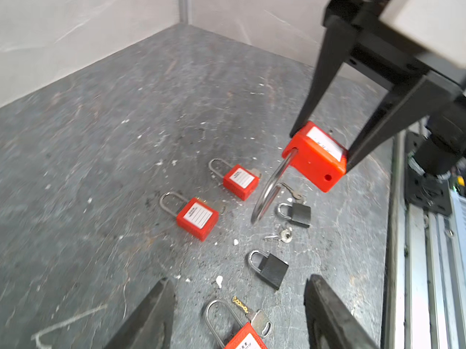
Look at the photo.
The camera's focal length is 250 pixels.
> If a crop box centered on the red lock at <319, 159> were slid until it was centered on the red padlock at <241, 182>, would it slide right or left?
left
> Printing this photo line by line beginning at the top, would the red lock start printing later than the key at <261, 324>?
no
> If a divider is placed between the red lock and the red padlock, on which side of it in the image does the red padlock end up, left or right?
left
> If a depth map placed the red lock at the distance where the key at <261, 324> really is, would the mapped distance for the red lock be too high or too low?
too high
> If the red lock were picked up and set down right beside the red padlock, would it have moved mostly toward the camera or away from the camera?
away from the camera
